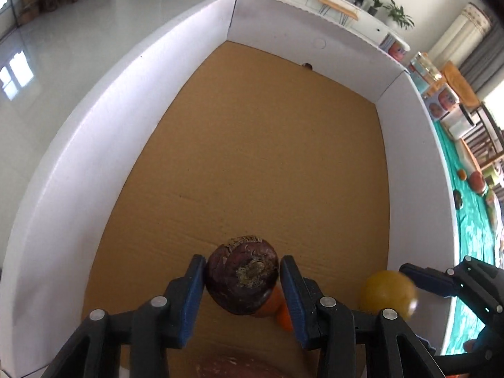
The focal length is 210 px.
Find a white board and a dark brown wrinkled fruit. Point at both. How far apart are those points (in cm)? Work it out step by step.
White board: at (79, 178), depth ~ 10.0 cm
Dark brown wrinkled fruit: at (243, 268), depth ~ 10.1 cm
Offset in the image plane ~ 10.7 cm
Depth offset = 10.1 - 10.0 = 0.1 cm
Straight-line distance = sqrt(offset in the image plane**2 + depth offset**2) = sqrt(10.7**2 + 0.1**2) = 10.7 cm
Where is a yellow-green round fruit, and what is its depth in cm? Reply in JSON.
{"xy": [387, 288], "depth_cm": 11.0}
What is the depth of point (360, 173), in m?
0.233
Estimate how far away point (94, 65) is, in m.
0.274
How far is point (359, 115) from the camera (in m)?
0.273
